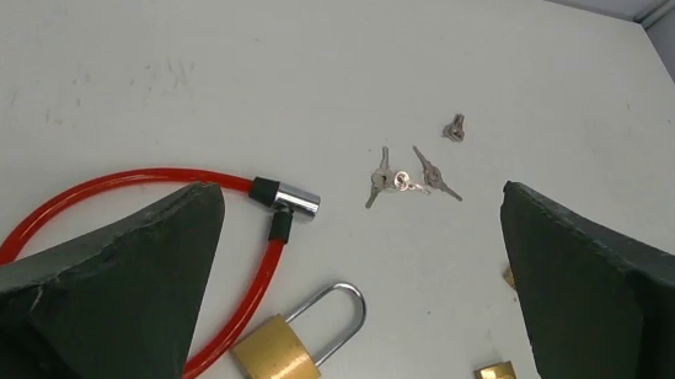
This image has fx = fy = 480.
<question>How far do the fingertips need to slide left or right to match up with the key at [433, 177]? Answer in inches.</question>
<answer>Roughly 3.0 inches to the right for the key at [433, 177].</answer>
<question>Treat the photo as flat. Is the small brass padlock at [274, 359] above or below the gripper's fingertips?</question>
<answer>The small brass padlock at [274, 359] appears below the gripper's fingertips in the photo.</answer>
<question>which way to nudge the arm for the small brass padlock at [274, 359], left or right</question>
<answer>Confirmed: left.</answer>
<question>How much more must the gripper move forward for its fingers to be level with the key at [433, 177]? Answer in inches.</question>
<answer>Around 8.4 inches to go.</answer>
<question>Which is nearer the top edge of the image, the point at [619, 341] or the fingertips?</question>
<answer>The fingertips are nearer the top of the image than the point at [619, 341].</answer>
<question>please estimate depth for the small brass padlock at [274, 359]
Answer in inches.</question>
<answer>Its depth is about 13.9 inches.</answer>
